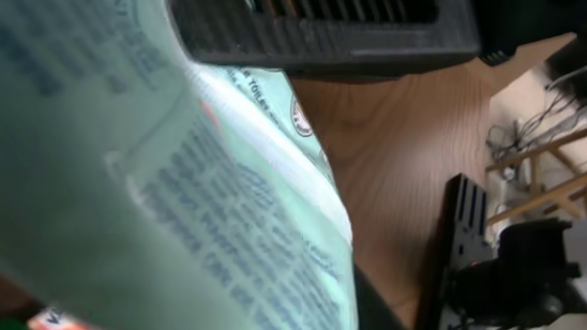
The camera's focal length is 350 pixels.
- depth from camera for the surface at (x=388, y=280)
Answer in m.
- 0.417 meters
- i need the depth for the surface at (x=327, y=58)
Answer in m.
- 0.073 meters
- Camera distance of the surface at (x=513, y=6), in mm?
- 87 millimeters
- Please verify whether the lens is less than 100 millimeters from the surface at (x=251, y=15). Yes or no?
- yes
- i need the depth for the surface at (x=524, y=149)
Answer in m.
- 2.673 meters
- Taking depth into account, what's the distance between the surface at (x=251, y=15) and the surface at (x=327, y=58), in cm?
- 1.8 centimeters
